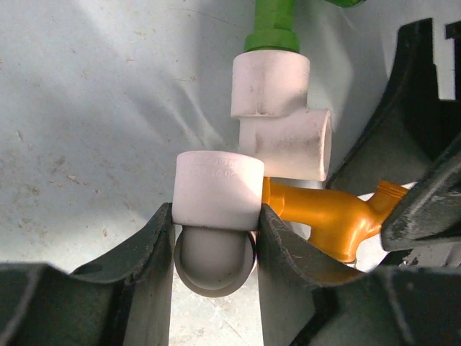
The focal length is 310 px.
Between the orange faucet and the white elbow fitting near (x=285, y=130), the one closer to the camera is the white elbow fitting.
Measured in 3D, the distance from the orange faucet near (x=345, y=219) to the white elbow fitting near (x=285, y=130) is 2.5 in.
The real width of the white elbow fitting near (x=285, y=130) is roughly 1.7 in.
